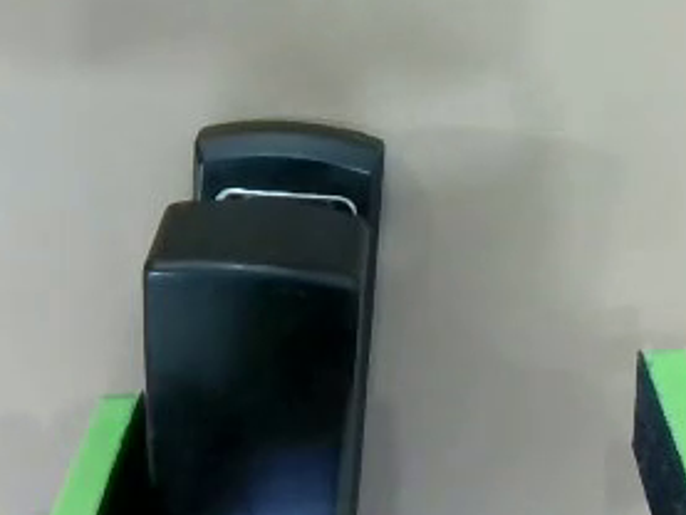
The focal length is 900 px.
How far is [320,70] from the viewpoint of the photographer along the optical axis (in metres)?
0.155

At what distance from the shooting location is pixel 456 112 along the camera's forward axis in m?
0.157

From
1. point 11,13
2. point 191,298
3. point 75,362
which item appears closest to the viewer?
point 191,298

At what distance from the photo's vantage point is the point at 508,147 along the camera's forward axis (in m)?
0.159

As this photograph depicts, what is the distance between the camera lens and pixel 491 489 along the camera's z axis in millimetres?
179

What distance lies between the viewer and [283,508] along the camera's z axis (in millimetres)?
124

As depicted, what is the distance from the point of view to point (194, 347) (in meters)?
0.114

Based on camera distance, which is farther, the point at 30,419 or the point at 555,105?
the point at 30,419

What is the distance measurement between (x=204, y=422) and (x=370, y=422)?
0.203ft

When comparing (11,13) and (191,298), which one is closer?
(191,298)

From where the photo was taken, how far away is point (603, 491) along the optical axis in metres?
0.180

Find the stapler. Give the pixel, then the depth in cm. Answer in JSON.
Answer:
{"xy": [263, 377], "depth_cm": 11.5}

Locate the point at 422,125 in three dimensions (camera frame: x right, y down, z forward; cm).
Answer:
(1.4, -2.3, 15.8)

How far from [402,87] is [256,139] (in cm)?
2.8

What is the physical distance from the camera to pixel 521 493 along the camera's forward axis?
18.0 centimetres

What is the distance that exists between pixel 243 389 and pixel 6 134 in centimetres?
7.7

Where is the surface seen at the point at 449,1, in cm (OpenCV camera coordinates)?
(1.9, -4.4, 15.1)

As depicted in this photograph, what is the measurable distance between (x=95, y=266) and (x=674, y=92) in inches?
4.44
